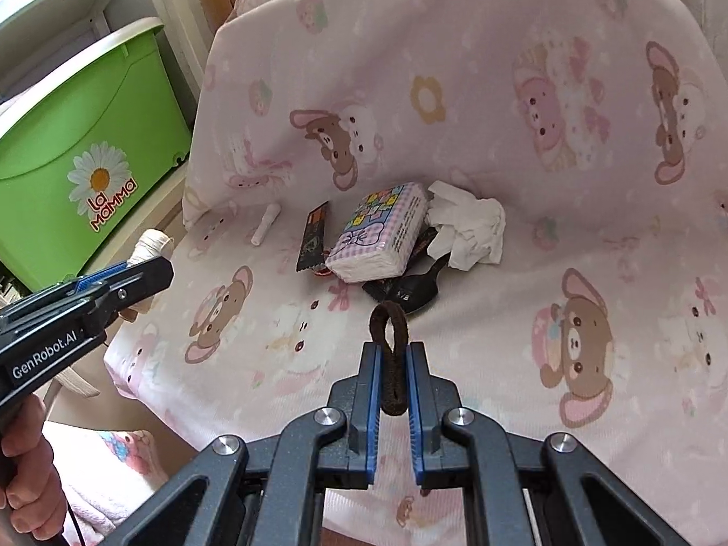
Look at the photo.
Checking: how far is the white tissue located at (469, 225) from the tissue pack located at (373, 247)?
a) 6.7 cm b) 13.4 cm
a

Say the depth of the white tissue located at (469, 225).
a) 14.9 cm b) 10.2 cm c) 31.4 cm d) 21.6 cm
d

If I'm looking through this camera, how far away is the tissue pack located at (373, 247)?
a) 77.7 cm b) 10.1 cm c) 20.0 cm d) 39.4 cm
c

